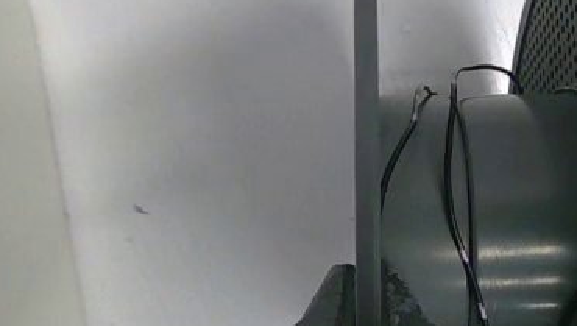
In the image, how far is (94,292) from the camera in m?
0.296

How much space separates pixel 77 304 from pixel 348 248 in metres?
0.114

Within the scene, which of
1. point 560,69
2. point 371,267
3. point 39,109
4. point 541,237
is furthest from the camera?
point 39,109

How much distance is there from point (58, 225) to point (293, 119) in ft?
0.337

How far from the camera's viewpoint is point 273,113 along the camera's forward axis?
0.290 m

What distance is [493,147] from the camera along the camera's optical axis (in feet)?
0.501

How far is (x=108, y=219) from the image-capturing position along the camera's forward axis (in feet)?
0.966

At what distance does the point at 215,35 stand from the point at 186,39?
1.2 cm

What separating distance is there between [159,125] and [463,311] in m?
0.176

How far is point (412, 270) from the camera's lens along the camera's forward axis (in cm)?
14.9

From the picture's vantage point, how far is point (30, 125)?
0.885ft

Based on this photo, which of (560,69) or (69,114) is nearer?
(560,69)

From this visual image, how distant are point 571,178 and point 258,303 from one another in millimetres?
174

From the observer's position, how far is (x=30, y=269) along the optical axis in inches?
9.80

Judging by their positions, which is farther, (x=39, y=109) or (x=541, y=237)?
(x=39, y=109)

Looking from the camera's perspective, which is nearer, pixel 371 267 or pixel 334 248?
pixel 371 267

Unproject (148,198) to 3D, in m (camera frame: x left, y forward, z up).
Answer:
(0.057, 0.293, -0.015)

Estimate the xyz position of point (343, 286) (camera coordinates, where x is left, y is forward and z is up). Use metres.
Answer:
(-0.010, 0.124, -0.023)

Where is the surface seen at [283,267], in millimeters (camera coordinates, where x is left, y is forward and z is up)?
(2, 293, -45)

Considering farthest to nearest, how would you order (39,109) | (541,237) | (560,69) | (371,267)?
(39,109), (560,69), (541,237), (371,267)

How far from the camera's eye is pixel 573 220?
0.147 m

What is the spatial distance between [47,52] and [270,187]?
10.5cm

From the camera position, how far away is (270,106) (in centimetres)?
29.0
